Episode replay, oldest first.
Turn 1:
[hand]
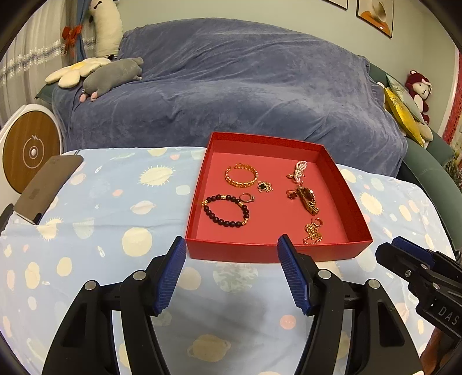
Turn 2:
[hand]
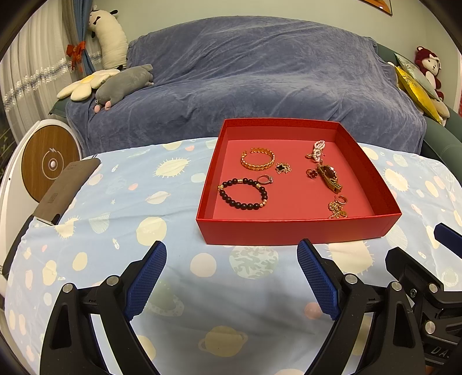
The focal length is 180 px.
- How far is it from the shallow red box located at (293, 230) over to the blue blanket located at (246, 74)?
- 98.1 cm
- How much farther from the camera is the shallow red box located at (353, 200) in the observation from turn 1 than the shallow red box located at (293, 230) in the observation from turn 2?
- 7.0 cm
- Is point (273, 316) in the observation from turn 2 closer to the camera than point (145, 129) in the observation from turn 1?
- yes
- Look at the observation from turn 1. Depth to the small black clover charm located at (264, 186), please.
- 30.7 cm
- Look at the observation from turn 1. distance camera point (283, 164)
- 36.6 cm
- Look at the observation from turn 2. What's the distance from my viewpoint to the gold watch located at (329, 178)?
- 25.8 cm
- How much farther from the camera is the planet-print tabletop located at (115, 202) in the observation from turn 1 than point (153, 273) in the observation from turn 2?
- 17.3 cm
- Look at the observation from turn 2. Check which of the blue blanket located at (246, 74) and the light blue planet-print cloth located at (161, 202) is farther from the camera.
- the blue blanket
